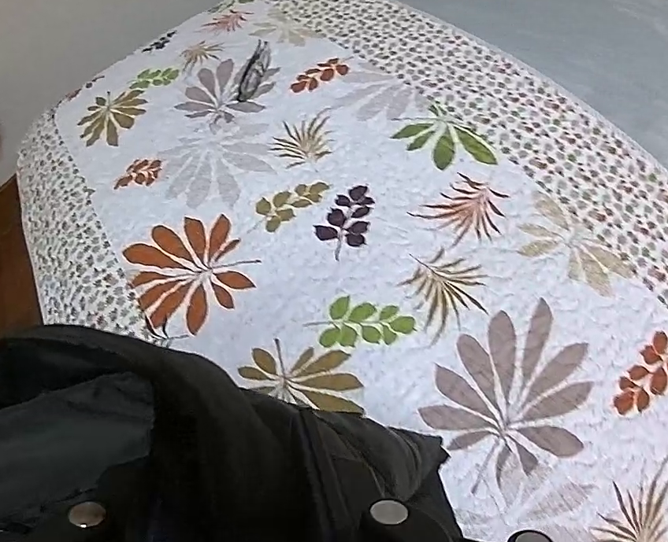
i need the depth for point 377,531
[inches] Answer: Looks like 3.0 in.
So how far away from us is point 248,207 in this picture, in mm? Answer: 597 mm, roughly.
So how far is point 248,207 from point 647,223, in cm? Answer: Around 50.2 cm, point to point.
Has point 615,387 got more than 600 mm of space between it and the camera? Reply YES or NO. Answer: NO.
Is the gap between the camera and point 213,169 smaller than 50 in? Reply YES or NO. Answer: YES.
